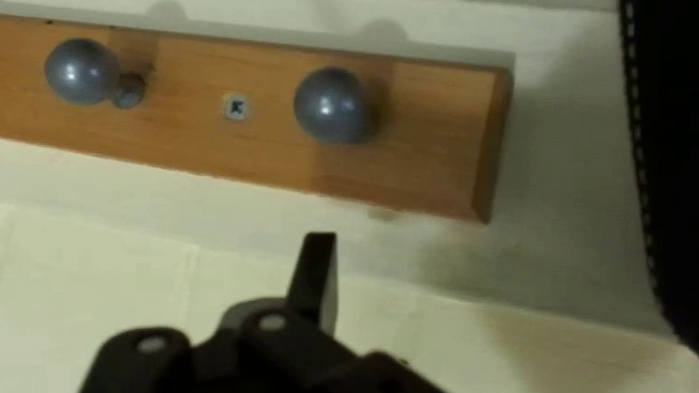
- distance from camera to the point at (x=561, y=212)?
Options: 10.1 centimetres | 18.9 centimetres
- 18.9 centimetres
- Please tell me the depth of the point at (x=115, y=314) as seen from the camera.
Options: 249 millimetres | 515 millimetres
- 249 millimetres
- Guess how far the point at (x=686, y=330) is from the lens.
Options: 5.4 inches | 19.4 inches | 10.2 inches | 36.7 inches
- 5.4 inches
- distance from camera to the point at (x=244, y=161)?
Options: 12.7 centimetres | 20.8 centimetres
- 20.8 centimetres
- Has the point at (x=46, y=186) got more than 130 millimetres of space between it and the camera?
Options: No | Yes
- Yes
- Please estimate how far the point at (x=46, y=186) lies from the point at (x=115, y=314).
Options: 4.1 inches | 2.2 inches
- 2.2 inches
